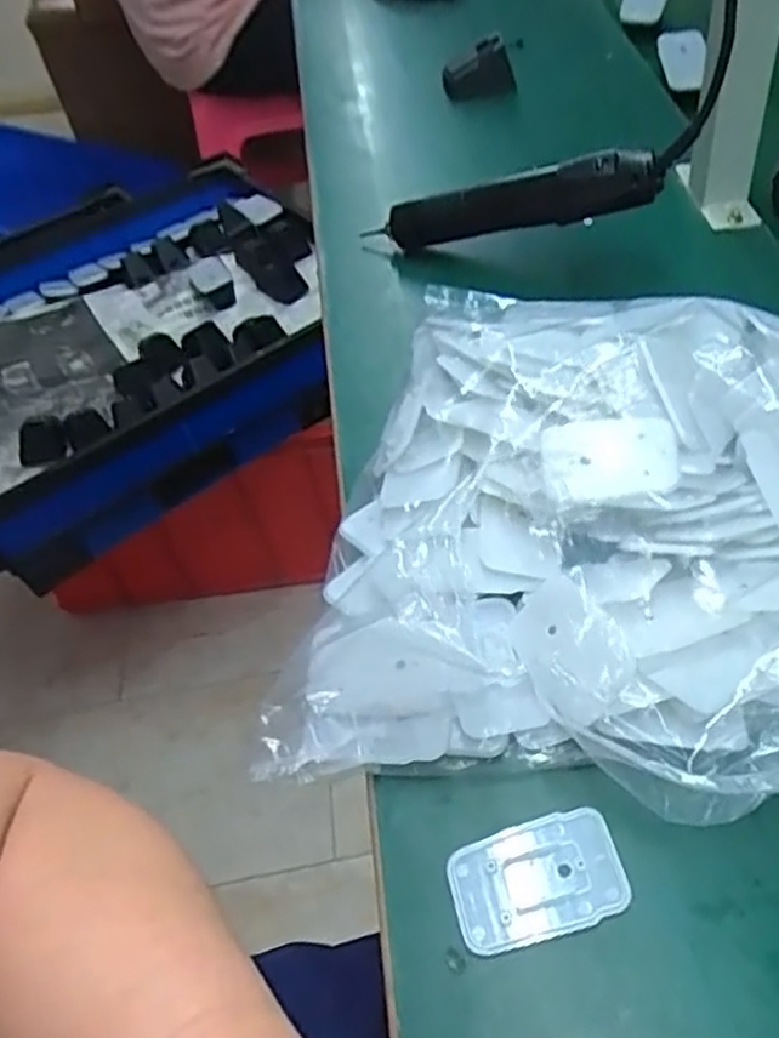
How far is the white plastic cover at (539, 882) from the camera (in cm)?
33.9
